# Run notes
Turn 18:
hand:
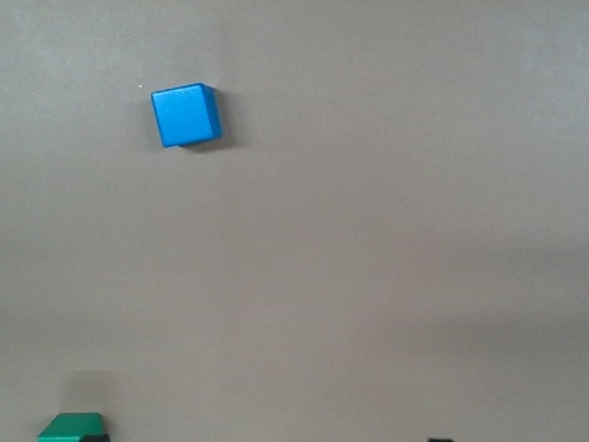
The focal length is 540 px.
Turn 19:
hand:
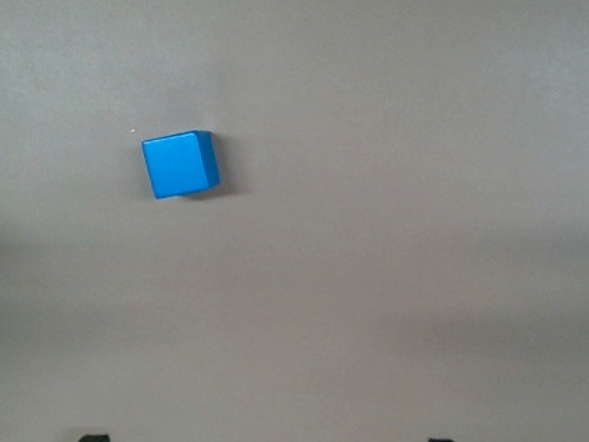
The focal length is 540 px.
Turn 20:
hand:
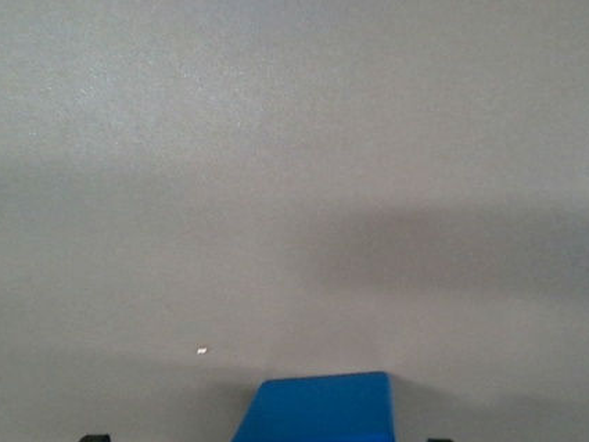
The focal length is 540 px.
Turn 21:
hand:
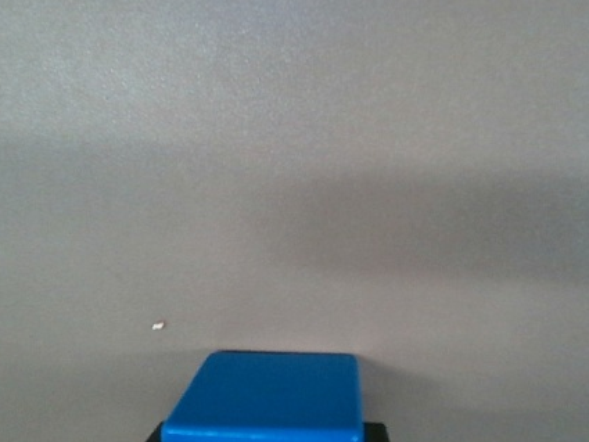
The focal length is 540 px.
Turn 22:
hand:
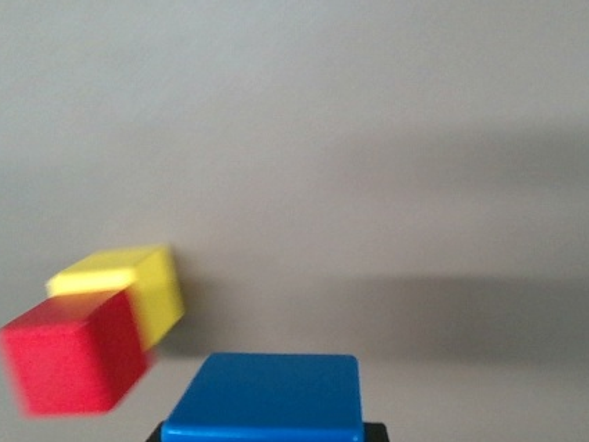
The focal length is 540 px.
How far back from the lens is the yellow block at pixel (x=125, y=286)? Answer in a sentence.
The yellow block at pixel (x=125, y=286) has a depth from the camera of 0.284 m.

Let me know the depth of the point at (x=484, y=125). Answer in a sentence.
The distance from the camera to the point at (x=484, y=125) is 0.281 m.

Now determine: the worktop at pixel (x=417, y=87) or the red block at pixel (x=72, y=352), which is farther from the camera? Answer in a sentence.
In terms of distance to the camera, between the worktop at pixel (x=417, y=87) and the red block at pixel (x=72, y=352) the larger belongs to the worktop.

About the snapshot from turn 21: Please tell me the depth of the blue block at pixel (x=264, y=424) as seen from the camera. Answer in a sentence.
The blue block at pixel (x=264, y=424) sits 0.129 m from the camera.

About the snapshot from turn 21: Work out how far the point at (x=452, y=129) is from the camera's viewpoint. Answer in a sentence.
The range from the camera to the point at (x=452, y=129) is 0.154 m.

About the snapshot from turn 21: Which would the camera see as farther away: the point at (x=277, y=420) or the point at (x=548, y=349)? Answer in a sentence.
As for the point at (x=277, y=420) and the point at (x=548, y=349), the farther away is the point at (x=548, y=349).

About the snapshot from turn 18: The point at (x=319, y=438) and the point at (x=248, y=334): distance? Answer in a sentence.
The vector from the point at (x=319, y=438) to the point at (x=248, y=334) has a length of 0.149 m.

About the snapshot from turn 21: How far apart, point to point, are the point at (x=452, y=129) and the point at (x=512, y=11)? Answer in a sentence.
The straight-line distance between the point at (x=452, y=129) and the point at (x=512, y=11) is 0.035 m.

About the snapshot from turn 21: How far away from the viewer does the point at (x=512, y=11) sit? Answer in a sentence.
From where the picture was taken, the point at (x=512, y=11) is about 0.148 m away.

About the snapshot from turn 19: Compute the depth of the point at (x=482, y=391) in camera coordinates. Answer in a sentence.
The camera sees the point at (x=482, y=391) at a depth of 0.518 m.

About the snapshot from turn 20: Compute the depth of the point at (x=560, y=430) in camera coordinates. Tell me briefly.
The camera depth at the point at (x=560, y=430) is 0.186 m.

